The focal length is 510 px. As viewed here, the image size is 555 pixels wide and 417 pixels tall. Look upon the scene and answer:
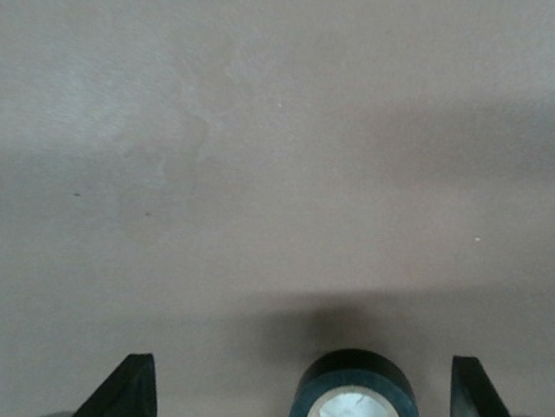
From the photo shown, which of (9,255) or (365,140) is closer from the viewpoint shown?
(365,140)

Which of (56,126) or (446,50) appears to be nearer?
(446,50)

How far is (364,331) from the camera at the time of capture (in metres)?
0.21

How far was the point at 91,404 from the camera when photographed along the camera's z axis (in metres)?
0.13

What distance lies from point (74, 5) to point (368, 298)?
16.5 centimetres

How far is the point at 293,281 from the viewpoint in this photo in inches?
8.34

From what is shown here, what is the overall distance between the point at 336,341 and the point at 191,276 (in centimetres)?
6.6

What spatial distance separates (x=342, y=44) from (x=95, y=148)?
10.8cm

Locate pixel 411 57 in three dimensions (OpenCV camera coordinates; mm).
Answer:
(51, -57, 188)

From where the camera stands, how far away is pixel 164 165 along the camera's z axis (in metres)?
0.21

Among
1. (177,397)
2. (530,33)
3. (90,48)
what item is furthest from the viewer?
(177,397)

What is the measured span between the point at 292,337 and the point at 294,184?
0.212ft

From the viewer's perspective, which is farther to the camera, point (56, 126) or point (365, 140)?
point (56, 126)

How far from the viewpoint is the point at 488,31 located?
0.594 feet

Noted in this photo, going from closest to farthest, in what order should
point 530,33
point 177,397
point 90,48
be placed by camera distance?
point 530,33
point 90,48
point 177,397

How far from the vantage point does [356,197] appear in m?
0.20

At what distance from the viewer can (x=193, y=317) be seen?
222 millimetres

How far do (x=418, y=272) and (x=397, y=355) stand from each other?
0.121 feet

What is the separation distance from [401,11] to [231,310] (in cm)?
13.8

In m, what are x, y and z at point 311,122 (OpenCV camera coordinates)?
(0.014, -0.034, 0.199)

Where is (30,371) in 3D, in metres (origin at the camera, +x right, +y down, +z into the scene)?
(-0.109, 0.072, 0.241)

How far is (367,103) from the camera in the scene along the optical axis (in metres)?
0.19

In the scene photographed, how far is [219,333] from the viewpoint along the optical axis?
22.2 cm
